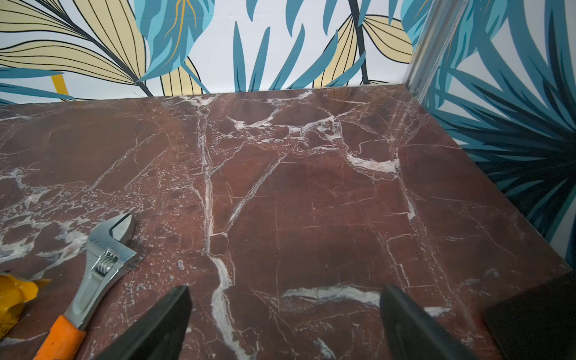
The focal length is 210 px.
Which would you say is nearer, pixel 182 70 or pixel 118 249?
pixel 118 249

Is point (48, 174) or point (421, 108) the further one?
point (421, 108)

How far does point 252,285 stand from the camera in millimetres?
178

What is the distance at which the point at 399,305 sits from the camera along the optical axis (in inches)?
3.27

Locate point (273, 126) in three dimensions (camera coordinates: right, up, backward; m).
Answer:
(-0.023, 0.076, -0.318)

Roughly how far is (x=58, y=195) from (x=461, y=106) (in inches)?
22.87

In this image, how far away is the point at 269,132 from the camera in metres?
0.309

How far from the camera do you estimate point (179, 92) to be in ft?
1.323

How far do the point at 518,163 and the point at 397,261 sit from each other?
234mm

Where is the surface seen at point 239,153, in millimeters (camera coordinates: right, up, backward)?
(-67, 34, -281)

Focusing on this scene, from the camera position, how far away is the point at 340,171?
0.855ft

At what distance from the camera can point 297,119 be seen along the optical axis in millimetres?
331

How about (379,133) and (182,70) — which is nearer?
(379,133)

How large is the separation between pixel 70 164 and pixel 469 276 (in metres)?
0.459

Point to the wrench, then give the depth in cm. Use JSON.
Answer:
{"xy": [105, 250], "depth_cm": 18.2}

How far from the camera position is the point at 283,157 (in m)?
0.275

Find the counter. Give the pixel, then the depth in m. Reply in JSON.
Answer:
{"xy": [314, 193], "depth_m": 0.239}

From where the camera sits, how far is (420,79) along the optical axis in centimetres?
40.7

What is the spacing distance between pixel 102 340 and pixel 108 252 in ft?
0.207
